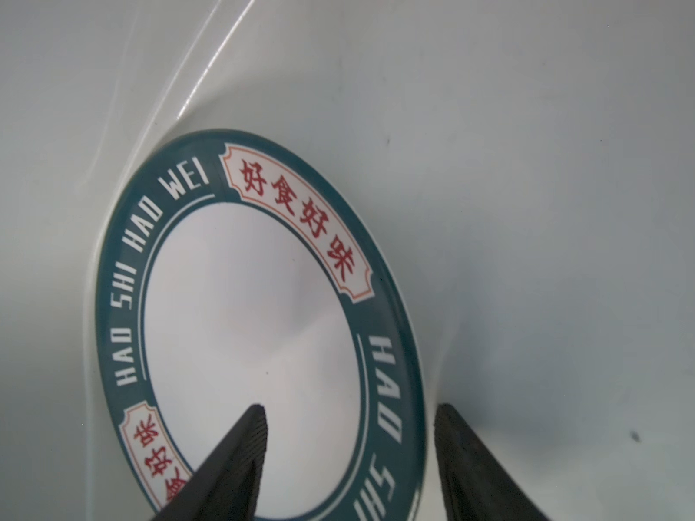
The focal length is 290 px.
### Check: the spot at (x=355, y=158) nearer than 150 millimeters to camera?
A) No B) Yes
B

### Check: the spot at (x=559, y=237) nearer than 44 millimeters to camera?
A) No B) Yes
A

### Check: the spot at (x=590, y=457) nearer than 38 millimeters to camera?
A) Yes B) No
B

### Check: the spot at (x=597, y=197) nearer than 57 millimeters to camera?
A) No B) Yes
A

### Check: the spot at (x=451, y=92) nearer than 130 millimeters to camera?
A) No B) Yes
B

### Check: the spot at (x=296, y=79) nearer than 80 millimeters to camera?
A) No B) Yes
A

